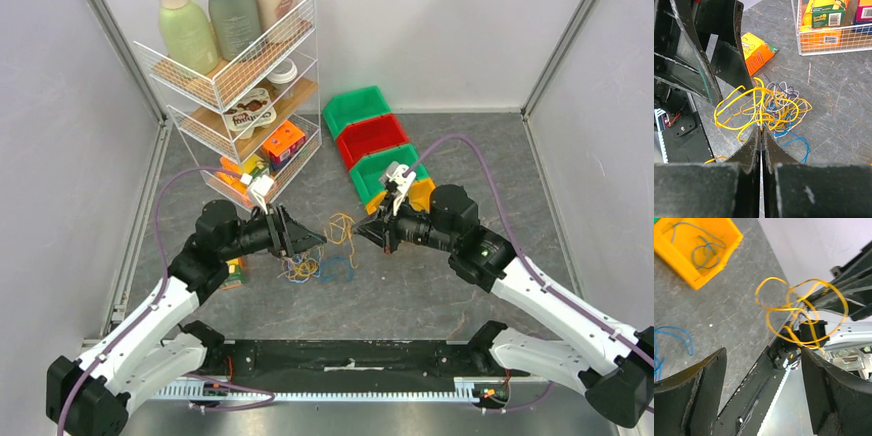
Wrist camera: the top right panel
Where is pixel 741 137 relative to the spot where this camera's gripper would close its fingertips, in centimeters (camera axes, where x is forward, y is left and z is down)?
(28.3, 4.9, 5.2)

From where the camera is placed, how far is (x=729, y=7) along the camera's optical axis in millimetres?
221

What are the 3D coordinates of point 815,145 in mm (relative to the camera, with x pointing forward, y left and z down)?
(379, -111, 78)

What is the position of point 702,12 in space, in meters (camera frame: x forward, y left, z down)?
(0.199, 0.068, -0.109)

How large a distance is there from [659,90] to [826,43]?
42.5 centimetres

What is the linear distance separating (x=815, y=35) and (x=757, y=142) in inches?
16.29

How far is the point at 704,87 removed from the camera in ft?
0.563

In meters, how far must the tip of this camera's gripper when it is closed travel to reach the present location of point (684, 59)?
0.102

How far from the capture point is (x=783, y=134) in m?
0.405

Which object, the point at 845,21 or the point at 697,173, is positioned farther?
the point at 845,21

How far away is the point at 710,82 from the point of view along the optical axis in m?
0.168

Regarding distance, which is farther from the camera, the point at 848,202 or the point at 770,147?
the point at 770,147

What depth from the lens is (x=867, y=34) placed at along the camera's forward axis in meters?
0.431

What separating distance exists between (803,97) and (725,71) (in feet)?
0.798

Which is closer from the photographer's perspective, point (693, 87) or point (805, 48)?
point (693, 87)

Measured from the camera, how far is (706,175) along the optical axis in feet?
0.109

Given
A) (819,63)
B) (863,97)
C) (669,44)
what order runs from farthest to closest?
(819,63)
(863,97)
(669,44)

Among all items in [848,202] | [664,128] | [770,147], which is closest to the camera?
[848,202]

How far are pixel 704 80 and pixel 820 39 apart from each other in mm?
380

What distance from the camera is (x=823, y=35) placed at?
44.0 cm

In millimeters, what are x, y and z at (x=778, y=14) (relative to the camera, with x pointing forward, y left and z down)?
(587, -52, -317)

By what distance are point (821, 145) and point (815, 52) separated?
25.2 cm

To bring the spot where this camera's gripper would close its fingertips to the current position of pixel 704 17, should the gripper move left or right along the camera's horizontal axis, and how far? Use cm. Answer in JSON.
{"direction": "left", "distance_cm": 6.6}

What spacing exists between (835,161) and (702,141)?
31.8 centimetres

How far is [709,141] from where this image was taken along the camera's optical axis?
0.451 m

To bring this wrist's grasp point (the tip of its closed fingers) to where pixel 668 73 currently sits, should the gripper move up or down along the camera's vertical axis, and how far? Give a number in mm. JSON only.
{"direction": "up", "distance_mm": 55}

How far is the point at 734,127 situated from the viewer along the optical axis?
448mm
